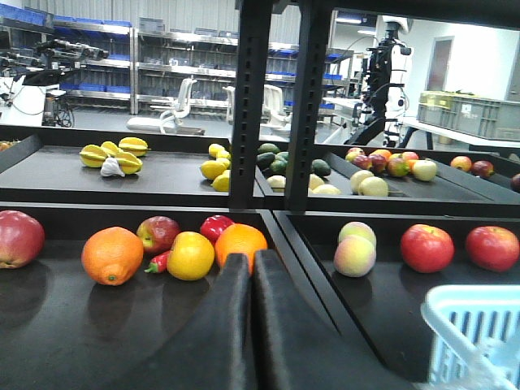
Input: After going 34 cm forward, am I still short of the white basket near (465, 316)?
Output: no
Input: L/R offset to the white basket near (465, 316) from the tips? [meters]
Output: Best guess: 0.240 m to the right.
